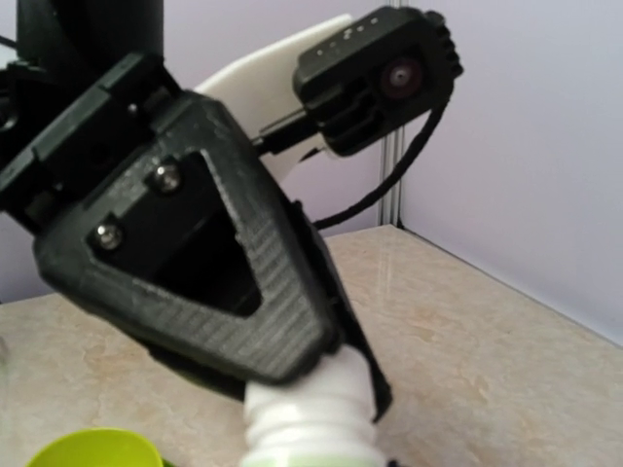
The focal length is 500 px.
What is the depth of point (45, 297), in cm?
68.9
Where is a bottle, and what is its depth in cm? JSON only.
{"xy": [312, 422], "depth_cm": 8.2}
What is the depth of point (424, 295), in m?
0.699
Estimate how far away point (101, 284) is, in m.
0.110
